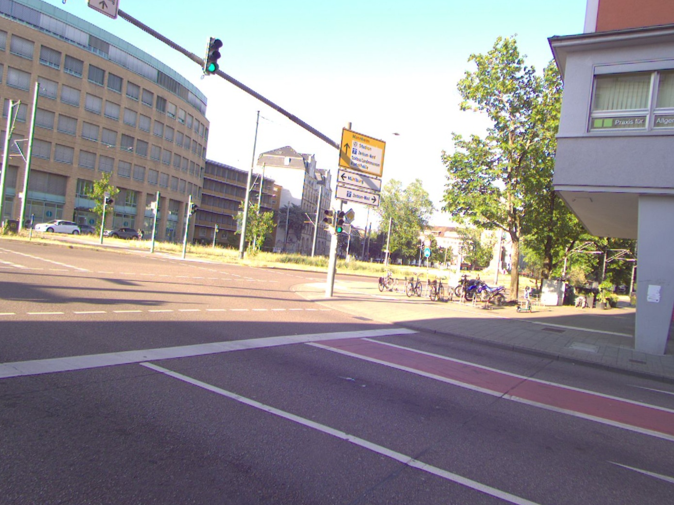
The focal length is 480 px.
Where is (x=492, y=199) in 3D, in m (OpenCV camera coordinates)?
(8.09, -2.66, 24.70)

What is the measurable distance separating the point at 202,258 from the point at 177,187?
52633 mm

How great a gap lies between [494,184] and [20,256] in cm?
2164

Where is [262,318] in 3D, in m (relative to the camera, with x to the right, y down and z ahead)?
(-1.61, 1.38, 10.52)

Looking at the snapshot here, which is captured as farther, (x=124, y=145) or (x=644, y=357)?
(x=124, y=145)

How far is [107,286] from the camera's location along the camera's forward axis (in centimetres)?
1216

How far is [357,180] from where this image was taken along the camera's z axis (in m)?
17.7

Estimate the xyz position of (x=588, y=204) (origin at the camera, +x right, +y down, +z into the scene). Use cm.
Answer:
(807, -148, 1502)

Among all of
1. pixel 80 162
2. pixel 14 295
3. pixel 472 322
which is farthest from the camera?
pixel 80 162

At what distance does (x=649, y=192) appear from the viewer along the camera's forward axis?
40.0ft

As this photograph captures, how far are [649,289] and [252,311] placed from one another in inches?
404

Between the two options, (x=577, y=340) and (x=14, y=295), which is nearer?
(x=14, y=295)

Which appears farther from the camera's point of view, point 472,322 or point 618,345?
point 472,322

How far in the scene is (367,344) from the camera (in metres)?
8.96

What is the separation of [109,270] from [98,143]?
5581 centimetres

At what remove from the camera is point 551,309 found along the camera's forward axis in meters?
26.5

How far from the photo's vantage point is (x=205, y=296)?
502 inches

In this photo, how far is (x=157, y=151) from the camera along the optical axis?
2916 inches

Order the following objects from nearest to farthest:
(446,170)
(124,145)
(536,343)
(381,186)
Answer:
1. (536,343)
2. (381,186)
3. (446,170)
4. (124,145)

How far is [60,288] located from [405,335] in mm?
7727

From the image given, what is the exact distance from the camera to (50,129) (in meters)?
59.8

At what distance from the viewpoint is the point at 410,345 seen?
383 inches

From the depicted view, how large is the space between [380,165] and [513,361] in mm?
10368
